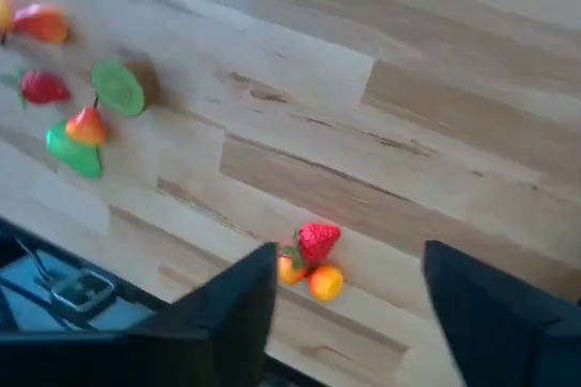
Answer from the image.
**Question:** If this photo were flipped vertically, top to bottom, would the orange fruit at 325,281 be on the left or right side of the toy strawberry at 39,85?
[A] right [B] left
**Answer:** A

**Question:** Tracing a straight line with your finger from the toy strawberry at 39,85 toward the orange fruit at 325,281, do you move right or left?
[A] left [B] right
**Answer:** B

